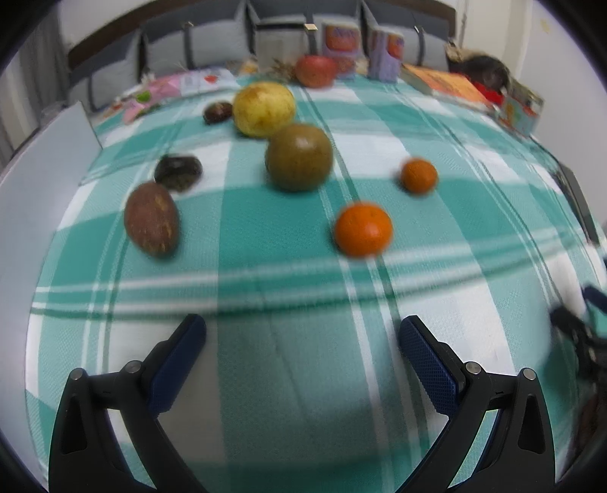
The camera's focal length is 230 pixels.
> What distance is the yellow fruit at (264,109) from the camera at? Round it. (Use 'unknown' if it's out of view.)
7 inches
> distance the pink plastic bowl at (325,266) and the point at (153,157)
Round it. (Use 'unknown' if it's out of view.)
unknown
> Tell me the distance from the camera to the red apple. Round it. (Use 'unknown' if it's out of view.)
11 inches
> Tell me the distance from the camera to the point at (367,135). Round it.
8 inches
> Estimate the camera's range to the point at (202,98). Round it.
12 inches
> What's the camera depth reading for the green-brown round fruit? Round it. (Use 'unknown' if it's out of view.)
5 inches
